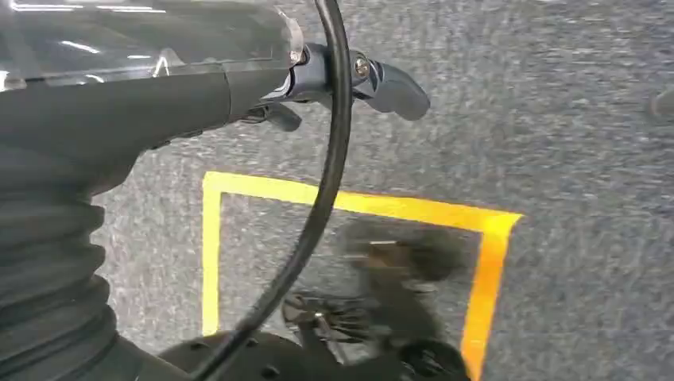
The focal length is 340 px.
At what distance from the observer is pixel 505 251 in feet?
1.25

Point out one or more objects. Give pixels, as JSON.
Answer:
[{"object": "yellow floor marking", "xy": [350, 205]}]

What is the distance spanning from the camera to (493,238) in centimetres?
38.2
